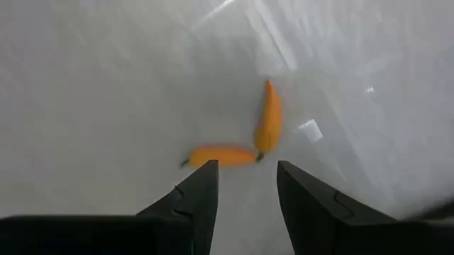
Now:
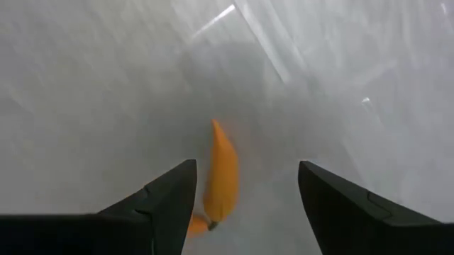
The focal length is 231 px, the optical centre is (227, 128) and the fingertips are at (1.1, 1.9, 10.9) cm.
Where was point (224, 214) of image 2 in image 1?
[271, 145]
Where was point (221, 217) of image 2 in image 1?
[269, 148]
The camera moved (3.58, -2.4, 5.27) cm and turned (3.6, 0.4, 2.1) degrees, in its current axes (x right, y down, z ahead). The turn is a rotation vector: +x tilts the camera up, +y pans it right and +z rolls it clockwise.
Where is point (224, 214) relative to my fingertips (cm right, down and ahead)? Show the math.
Same point in image 1: (271, 145)
Lens distortion: small
Corrected for the turn = (271, 145) rotated by (-3.6, -0.4, -2.1) degrees = (270, 158)
Disparity in y = 158 − 214 = -56 px
Pixels from centre = 158 − 128 = 30 px
Depth = (focal length × move down − pixels from centre × move ahead) ÷ disparity = (231 × (-2.4) − 30 × 5.27) ÷ (-56) = (-554.4 − 158.1) ÷ (-56) = -712.5 ÷ (-56) = 12.7 cm
Right of the camera = (x − centre x) × depth ÷ focal length = (224 − 227) × 12.7 ÷ 231 = -0.2 cm
Down from the camera = (y − centre y) × depth ÷ focal length = (214 − 128) × 12.7 ÷ 231 = 4.7 cm
From the fingertips = (right, down, depth) − fingertips = (-0.2, 4.7, 12.7) − (1.1, 1.9, 10.9) = (-1.3, 2.8, 1.8) cm
Between the fingers? no
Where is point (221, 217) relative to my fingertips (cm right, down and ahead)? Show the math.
Same point in image 1: (269, 148)
Lens distortion: small
Corrected for the turn = (269, 148) rotated by (-3.6, -0.4, -2.1) degrees = (269, 161)
Disparity in y = 161 − 217 = -56 px
Pixels from centre = 161 − 128 = 33 px
Depth = (focal length × move down − pixels from centre × move ahead) ÷ disparity = (231 × (-2.4) − 33 × 5.27) ÷ (-56) = (-554.4 − 173.91) ÷ (-56) = -728.31 ÷ (-56) = 13.0 cm
Right of the camera = (x − centre x) × depth ÷ focal length = (221 − 227) × 13.0 ÷ 231 = -0.3 cm
Down from the camera = (y − centre y) × depth ÷ focal length = (217 − 128) × 13.0 ÷ 231 = 5.0 cm
From the fingertips = (right, down, depth) − fingertips = (-0.3, 5.0, 13.0) − (1.1, 1.9, 10.9) = (-1.4, 3.1, 2.1) cm
Between the fingers? no
